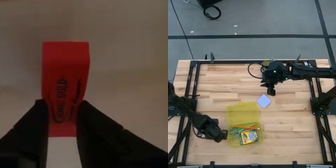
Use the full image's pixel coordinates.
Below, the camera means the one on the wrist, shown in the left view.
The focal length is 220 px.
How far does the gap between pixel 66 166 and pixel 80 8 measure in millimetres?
120

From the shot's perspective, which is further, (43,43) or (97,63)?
(97,63)

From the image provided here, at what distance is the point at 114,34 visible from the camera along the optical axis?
11.2 cm

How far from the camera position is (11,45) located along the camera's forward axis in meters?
0.101

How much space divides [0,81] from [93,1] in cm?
6.0

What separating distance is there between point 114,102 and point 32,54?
6.0cm

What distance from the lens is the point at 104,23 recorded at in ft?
0.350

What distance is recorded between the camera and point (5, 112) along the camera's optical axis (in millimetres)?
126

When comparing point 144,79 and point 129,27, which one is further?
point 144,79

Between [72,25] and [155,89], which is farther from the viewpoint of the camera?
[155,89]

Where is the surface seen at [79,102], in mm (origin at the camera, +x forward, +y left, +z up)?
(100, 2, -8)

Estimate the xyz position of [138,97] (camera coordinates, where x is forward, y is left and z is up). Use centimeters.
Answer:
(14.2, -3.1, -0.8)

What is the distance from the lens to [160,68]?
132 mm

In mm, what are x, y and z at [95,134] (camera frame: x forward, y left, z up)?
(73, -3, -16)

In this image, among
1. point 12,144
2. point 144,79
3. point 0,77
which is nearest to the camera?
point 12,144

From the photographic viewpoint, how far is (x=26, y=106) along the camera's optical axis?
127 mm

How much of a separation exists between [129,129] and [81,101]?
0.070 meters

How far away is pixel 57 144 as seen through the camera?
0.502ft

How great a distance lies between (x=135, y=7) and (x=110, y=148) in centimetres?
6.9

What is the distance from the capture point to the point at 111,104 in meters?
0.141

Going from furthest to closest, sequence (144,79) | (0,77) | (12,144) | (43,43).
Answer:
(144,79) > (0,77) > (43,43) > (12,144)

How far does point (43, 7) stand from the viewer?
95 mm

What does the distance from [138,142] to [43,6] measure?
65mm
